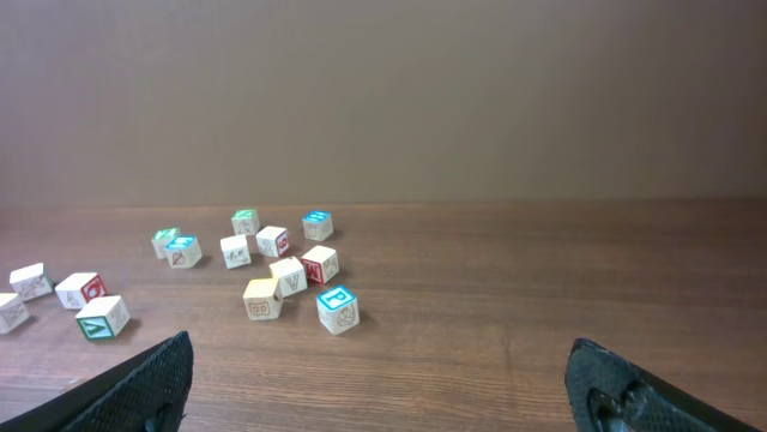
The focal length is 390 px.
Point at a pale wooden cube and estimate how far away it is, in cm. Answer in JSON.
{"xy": [102, 318], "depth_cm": 37.7}
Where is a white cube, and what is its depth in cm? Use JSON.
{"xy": [30, 281], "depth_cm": 45.0}
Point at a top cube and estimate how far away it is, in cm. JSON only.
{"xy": [246, 223], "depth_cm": 56.0}
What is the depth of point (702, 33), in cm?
48.7
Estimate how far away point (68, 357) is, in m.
0.366
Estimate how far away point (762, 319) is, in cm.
35.1
